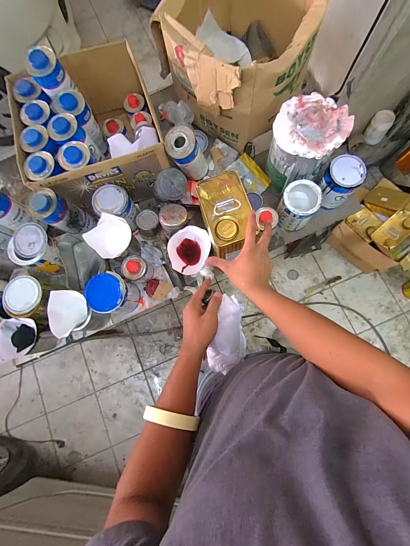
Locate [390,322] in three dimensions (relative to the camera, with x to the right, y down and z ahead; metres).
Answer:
(1.103, 0.297, 1.363)

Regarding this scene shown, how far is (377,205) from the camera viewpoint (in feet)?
3.707

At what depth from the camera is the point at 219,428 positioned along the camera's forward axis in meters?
0.314

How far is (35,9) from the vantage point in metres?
1.432

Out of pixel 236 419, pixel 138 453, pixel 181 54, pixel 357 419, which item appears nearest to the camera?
pixel 357 419

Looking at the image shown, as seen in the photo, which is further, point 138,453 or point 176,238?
point 176,238

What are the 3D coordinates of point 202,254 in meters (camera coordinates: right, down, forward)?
(-0.006, -0.050, 0.636)

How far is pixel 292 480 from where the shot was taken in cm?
21.1

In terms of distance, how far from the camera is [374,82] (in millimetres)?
1001

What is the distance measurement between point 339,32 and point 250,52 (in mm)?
821

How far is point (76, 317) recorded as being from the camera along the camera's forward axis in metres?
0.666

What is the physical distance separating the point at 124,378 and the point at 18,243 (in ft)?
3.361

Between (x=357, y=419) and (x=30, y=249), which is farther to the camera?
(x=30, y=249)

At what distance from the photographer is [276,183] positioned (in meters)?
0.718

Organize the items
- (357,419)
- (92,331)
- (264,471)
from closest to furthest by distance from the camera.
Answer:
(264,471) < (357,419) < (92,331)

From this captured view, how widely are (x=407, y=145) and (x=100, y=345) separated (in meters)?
2.137

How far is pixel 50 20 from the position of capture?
59.74 inches

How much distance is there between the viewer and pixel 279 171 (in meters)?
0.671

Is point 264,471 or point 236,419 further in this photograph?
point 236,419

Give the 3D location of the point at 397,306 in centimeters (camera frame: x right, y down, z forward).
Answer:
(115.9, 19.9, 137.6)

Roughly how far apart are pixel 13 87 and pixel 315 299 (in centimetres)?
158.8

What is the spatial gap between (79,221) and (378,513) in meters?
0.797

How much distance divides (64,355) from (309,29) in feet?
5.985
